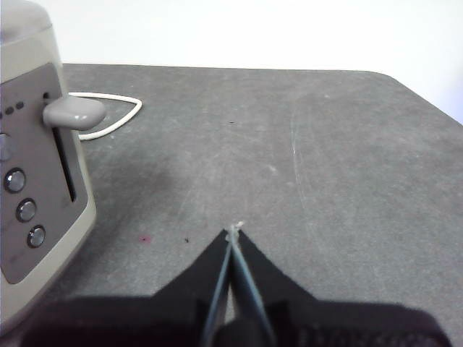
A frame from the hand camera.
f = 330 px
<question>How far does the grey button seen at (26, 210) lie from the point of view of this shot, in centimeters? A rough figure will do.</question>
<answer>19 cm</answer>
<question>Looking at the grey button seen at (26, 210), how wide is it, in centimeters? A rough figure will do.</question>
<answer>1 cm</answer>
